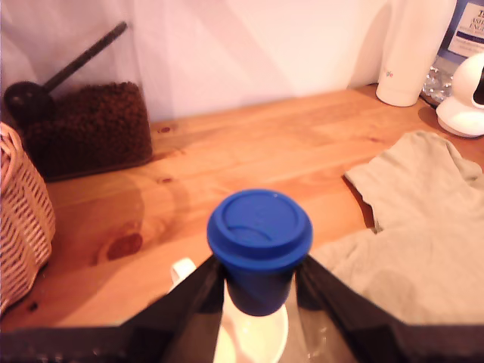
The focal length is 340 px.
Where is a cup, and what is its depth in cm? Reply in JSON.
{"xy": [259, 232], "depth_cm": 11.0}
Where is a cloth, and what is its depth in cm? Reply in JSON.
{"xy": [417, 265], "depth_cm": 33.9}
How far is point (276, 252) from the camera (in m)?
0.105
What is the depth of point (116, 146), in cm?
40.6
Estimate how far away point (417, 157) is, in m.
0.462
